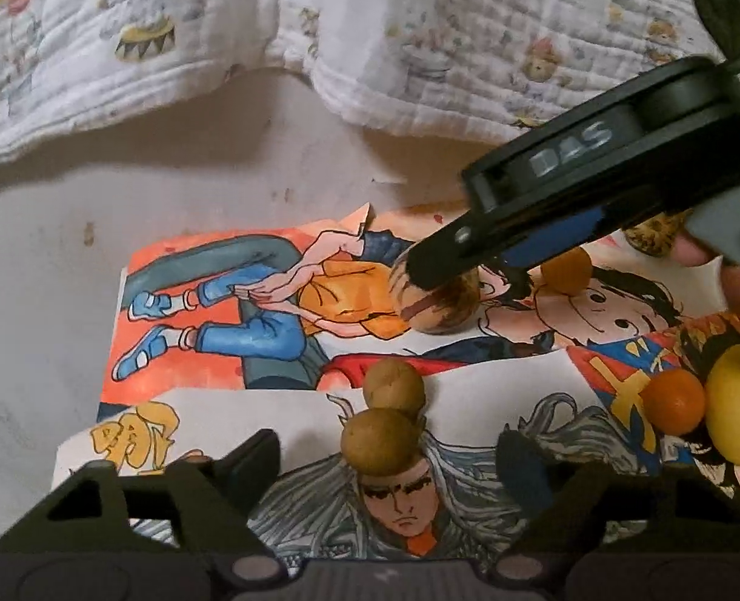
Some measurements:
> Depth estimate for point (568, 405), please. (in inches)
7.7 inches.
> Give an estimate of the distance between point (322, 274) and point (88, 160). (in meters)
0.180 meters.
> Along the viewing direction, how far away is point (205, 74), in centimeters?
21.2 centimeters.
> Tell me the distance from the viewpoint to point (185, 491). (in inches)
3.1 inches.
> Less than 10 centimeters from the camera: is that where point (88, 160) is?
No.
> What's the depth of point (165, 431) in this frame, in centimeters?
16.5 centimeters.
